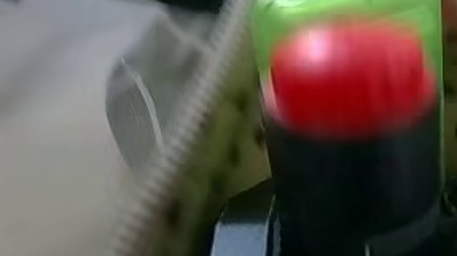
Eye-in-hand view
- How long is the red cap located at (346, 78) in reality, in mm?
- 17 millimetres
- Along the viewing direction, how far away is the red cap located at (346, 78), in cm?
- 6 centimetres
